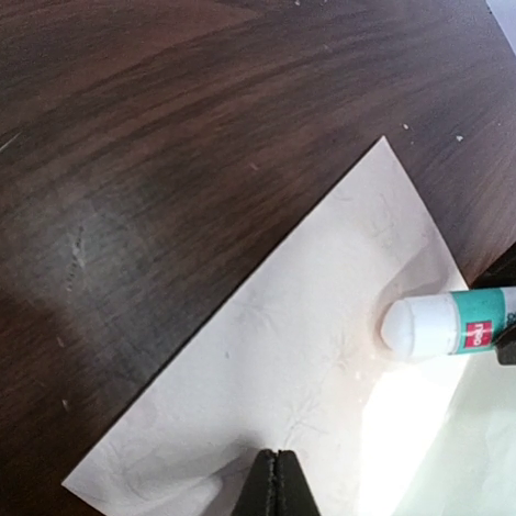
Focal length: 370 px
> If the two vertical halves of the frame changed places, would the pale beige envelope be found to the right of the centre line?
no
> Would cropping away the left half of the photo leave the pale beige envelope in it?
yes
